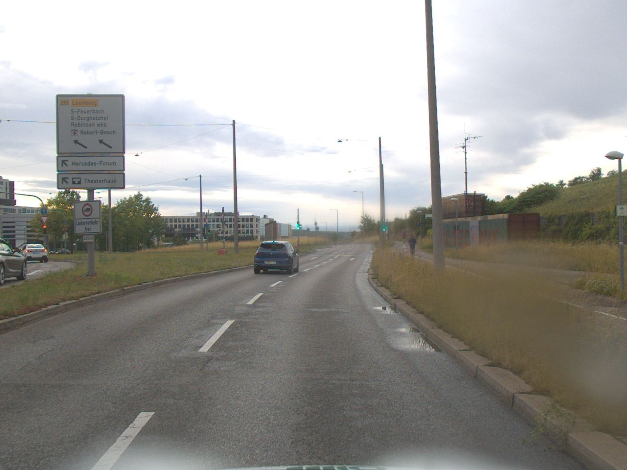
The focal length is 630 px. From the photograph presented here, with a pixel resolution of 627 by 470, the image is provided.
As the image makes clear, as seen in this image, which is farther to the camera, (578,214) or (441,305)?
(578,214)

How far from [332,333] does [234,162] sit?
4979 centimetres

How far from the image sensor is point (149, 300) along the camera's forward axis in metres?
14.1

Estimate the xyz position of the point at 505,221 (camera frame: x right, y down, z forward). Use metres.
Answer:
(15.75, -1.07, 52.11)

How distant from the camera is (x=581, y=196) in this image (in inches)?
2163

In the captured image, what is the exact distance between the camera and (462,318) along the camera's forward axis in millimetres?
9094

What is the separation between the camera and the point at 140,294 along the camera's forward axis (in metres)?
15.6

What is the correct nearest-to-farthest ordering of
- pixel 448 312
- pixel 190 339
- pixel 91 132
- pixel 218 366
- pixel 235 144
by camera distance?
1. pixel 218 366
2. pixel 190 339
3. pixel 448 312
4. pixel 91 132
5. pixel 235 144

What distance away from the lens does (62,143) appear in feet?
64.6

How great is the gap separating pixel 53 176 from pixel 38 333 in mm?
11389

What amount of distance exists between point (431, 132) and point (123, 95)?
10.7m

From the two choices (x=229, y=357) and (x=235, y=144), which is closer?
(x=229, y=357)

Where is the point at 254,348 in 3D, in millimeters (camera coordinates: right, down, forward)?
(-781, 1430, 8332)

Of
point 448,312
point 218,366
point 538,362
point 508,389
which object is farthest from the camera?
point 448,312

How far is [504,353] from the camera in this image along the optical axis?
703cm

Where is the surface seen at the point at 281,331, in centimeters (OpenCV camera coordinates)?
(-51, 144, 990)

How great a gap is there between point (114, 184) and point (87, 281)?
389 cm

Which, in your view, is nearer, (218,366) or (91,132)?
(218,366)

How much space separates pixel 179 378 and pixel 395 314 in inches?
251

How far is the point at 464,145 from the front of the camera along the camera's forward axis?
67238 millimetres

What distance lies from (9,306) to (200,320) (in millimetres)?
3241

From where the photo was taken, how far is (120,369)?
273 inches

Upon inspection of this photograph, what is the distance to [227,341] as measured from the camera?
8.83 m
